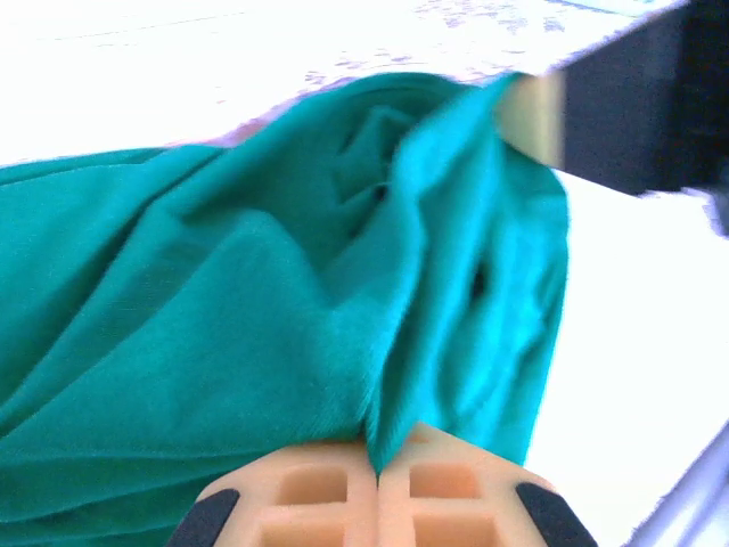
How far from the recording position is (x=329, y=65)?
0.295m

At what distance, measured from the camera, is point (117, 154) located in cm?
21.4

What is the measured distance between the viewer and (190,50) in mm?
261

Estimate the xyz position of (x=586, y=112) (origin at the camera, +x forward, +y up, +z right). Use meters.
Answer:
(0.151, 0.056, 0.075)

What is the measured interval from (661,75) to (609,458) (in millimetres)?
239

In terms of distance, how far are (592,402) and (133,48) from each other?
354mm

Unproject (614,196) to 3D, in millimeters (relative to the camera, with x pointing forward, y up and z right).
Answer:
(361, 64, 202)

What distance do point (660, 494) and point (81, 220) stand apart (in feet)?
1.206

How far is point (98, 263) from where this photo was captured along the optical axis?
7.29 inches

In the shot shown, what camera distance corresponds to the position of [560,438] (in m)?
0.272

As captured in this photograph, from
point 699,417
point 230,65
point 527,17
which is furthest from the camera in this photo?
point 527,17

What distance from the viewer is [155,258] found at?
0.187m

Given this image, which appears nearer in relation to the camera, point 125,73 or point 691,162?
point 691,162

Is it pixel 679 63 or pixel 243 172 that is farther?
pixel 243 172

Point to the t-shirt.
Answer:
[228,320]

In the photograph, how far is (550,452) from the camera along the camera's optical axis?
0.266 m

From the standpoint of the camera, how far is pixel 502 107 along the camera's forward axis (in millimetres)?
176

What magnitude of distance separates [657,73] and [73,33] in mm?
279
